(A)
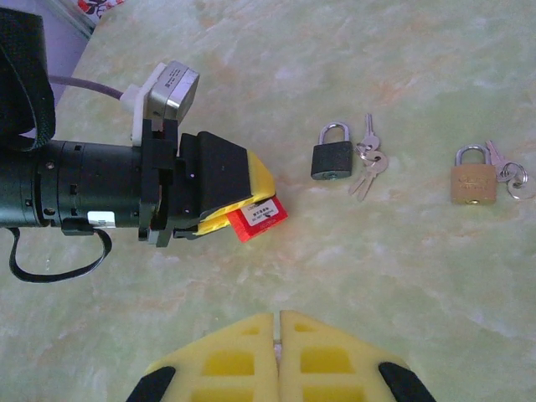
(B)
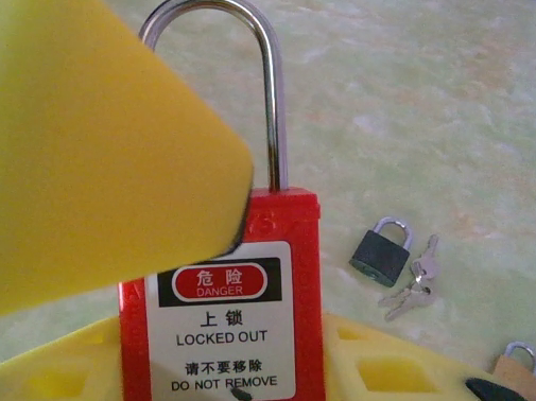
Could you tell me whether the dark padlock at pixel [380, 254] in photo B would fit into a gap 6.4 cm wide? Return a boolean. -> True
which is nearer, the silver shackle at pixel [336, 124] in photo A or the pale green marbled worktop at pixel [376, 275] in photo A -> The pale green marbled worktop.
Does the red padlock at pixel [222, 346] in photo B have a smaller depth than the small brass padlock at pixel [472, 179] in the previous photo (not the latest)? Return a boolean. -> True
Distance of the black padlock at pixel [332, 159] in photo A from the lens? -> 25.8 cm.
